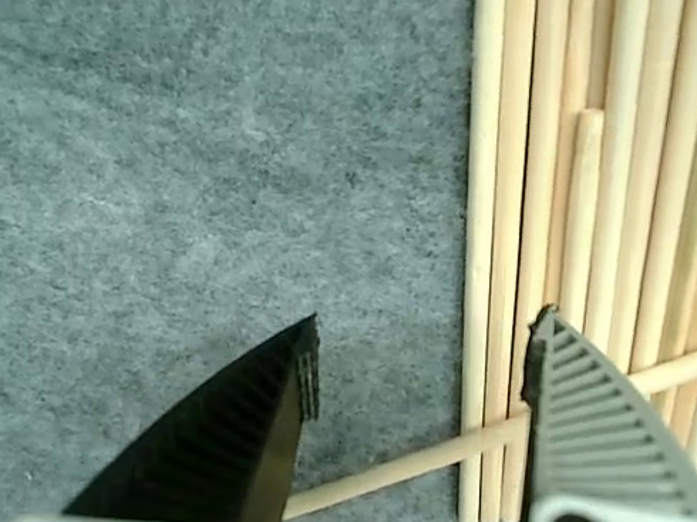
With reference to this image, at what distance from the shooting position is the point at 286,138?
0.442ft

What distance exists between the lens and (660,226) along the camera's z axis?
0.436 feet

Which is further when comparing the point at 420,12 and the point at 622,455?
the point at 420,12

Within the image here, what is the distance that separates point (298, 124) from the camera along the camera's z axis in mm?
133

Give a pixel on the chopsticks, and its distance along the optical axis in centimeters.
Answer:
[610, 168], 12.6 centimeters

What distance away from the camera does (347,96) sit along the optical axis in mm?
130

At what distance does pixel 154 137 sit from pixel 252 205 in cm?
2.5

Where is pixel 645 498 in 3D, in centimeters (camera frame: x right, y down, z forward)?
(3.8, 3.0, 8.3)

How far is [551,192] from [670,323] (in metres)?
0.04

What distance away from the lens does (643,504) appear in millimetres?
81

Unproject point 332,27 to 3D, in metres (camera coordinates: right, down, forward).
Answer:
(-0.003, -0.045, 0.123)

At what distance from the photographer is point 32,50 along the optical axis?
5.01 inches

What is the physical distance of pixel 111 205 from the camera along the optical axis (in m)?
0.14

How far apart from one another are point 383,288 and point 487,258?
2.6cm

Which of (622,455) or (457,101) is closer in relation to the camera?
(622,455)

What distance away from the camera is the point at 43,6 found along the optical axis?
12.3 centimetres

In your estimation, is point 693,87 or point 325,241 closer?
point 693,87

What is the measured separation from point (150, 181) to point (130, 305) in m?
0.03
